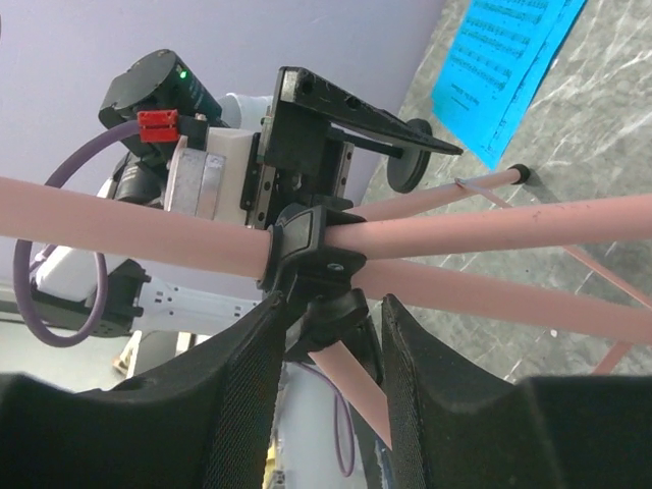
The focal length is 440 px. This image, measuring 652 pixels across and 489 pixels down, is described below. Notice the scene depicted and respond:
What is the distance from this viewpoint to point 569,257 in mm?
353

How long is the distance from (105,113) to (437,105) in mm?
461

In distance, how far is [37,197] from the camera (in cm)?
14.2

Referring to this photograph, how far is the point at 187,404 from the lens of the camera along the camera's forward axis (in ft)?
0.203

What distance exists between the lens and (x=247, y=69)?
2.417 feet

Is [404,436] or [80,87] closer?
[404,436]

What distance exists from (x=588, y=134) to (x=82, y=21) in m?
0.703

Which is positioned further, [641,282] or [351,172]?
[351,172]

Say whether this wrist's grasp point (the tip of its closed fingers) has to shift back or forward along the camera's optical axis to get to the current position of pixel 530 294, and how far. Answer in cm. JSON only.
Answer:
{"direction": "forward", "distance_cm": 4.6}

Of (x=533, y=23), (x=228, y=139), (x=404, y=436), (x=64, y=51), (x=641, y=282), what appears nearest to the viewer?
(x=404, y=436)

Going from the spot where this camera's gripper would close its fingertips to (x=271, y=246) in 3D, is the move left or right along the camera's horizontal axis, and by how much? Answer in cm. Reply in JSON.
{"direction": "left", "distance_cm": 2.2}

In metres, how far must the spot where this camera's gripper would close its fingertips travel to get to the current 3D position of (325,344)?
0.024

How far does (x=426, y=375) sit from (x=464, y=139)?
20.38 inches

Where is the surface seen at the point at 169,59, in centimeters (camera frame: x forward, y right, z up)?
(29.9, -10.4, 12.3)

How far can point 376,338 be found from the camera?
67.7 cm

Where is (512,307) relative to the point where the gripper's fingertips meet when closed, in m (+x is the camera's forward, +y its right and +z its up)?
(0.044, 0.081, -0.010)

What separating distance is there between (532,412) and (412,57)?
0.807 m

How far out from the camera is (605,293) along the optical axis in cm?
31.6

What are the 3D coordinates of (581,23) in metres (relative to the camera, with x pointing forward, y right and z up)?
(0.389, 0.234, 0.203)

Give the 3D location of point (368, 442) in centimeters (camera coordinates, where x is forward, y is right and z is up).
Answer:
(62.3, 6.1, -28.0)

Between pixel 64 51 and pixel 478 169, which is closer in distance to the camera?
pixel 478 169

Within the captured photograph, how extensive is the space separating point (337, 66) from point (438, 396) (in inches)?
29.93

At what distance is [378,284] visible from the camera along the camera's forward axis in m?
0.168

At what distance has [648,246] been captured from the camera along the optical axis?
0.291 m

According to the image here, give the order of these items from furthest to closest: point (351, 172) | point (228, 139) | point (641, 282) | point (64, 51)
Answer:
point (351, 172), point (64, 51), point (641, 282), point (228, 139)

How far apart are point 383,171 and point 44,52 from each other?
0.561m

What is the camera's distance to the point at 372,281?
0.546ft
